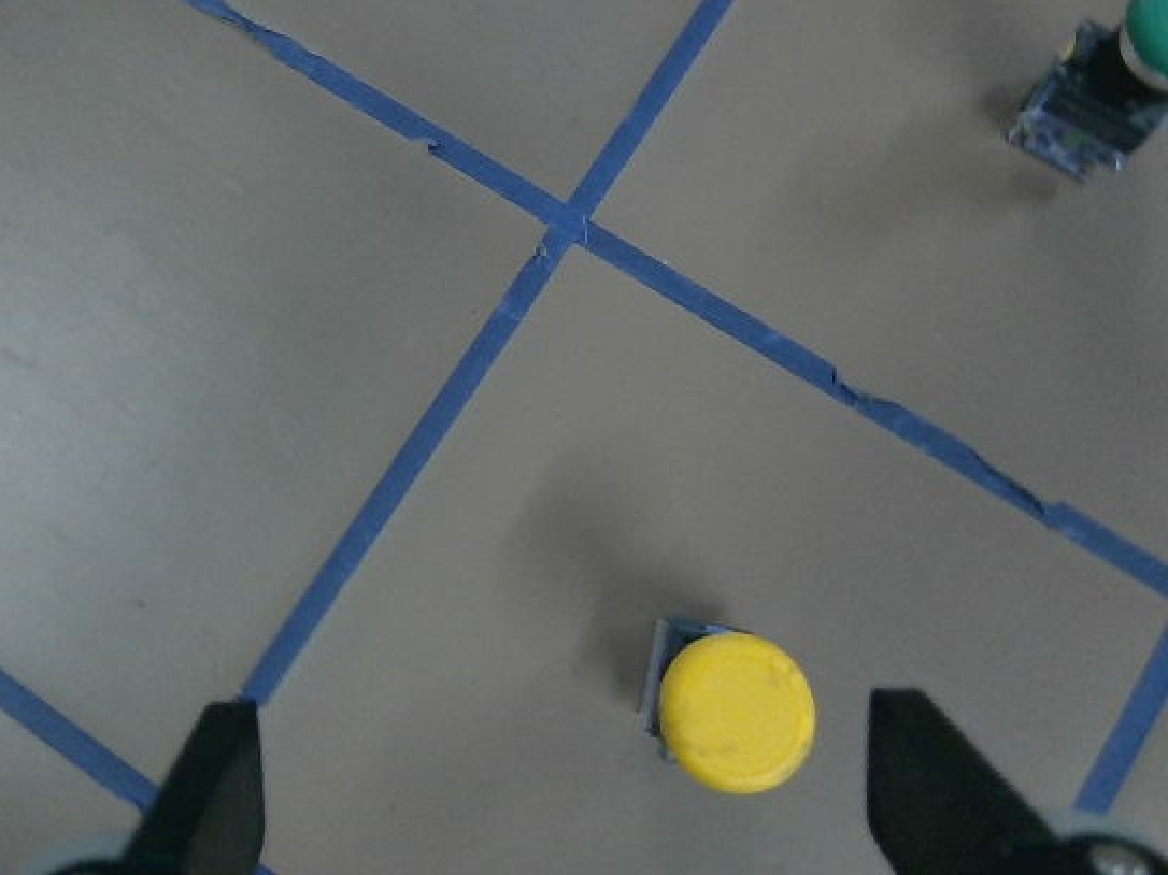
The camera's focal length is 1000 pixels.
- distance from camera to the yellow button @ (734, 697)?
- Its depth is about 0.252 m.
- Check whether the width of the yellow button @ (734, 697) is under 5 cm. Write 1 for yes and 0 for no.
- 1
